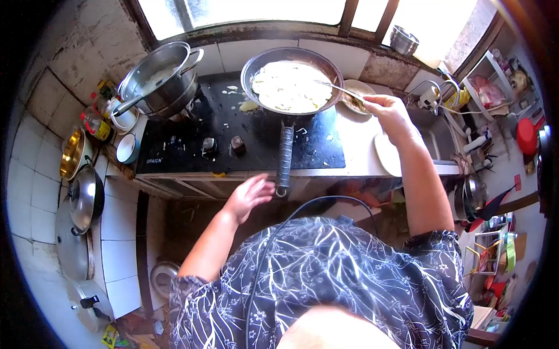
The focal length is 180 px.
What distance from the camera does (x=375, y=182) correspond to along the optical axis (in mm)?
805

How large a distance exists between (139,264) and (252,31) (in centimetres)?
150.2

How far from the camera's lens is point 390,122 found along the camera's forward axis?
25.5 cm

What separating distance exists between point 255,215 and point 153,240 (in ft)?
2.581

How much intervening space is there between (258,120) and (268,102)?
0.328ft

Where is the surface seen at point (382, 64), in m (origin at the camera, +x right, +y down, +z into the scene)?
(0.503, -0.521, 0.641)

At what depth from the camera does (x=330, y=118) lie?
0.575m

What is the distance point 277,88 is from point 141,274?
4.625ft

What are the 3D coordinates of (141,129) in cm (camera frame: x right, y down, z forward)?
(-56.7, -17.7, 56.4)

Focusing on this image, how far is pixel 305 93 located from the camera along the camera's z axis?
0.490 m

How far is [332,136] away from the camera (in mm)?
562

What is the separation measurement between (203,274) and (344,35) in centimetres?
92.8

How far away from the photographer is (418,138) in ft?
0.748

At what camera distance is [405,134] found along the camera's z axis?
235 millimetres

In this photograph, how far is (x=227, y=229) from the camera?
1.215 feet

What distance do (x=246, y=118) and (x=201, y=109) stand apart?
0.579 ft

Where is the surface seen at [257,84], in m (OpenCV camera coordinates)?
(-0.066, -0.266, 0.496)

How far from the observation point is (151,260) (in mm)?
910
